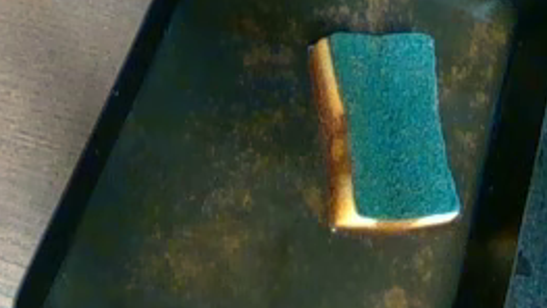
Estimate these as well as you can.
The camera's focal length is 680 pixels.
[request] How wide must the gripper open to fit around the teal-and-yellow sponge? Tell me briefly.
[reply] Looks like 51 mm.
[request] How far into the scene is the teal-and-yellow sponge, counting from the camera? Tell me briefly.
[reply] About 303 mm from the camera.
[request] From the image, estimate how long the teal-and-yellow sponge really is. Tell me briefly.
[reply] Looks like 92 mm.
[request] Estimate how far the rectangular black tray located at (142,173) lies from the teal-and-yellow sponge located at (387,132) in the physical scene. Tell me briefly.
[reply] Roughly 113 mm.
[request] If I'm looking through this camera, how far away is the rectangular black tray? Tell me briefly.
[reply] Roughly 314 mm from the viewpoint.
